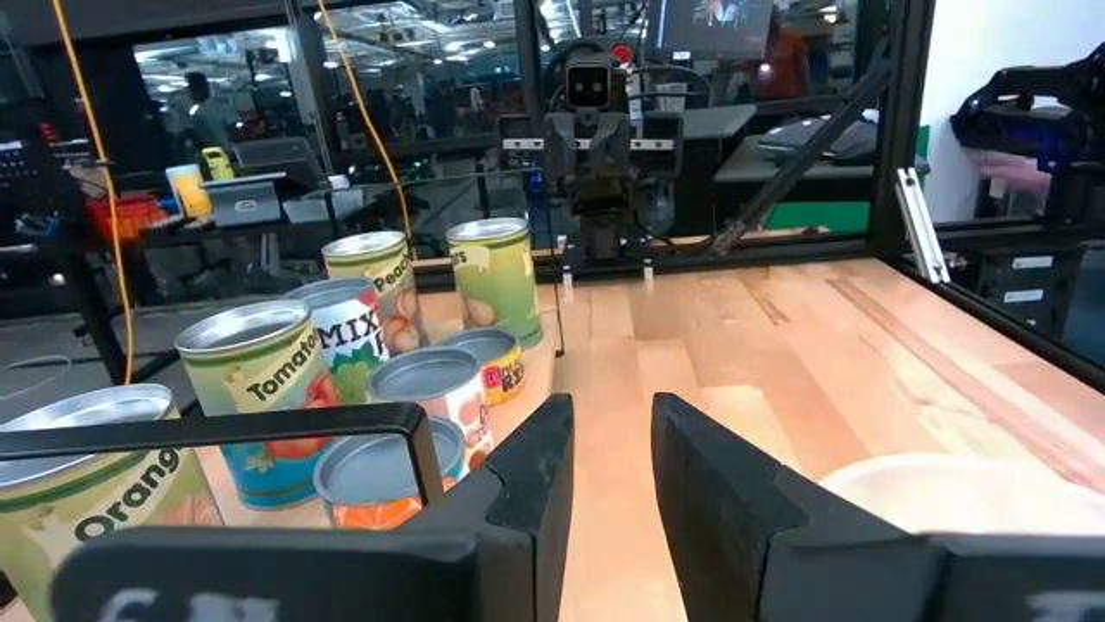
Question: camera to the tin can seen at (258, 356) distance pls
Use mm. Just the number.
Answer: 272

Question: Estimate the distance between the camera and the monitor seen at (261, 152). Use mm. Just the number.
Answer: 2369

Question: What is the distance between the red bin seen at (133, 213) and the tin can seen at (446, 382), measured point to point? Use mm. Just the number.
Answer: 2216

